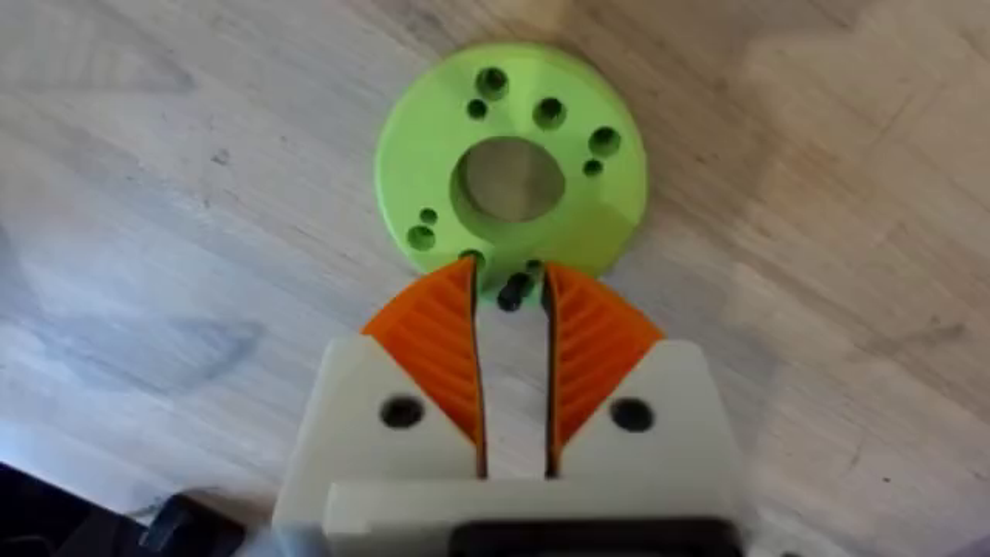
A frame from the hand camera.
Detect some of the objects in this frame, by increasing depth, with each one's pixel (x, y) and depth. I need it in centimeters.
1. black screw: [402, 410], 11.6 cm
2. green ring disc: [546, 96], 16.8 cm
3. black screw: [511, 296], 18.9 cm

